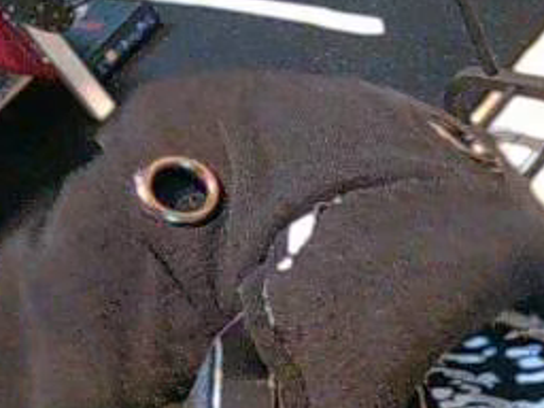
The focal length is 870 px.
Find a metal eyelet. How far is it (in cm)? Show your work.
Location: (177, 190)
Endpoints: (134, 190), (219, 190)
Apparent size = 219 - 134 = 85 px
Real size ≈ 1.2 cm
Distance = focal length * real size / apparent size = 870 * 1.2 / 85 = 12.3 cm
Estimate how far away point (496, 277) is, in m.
0.09
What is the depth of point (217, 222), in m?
0.11
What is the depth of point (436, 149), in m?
0.11
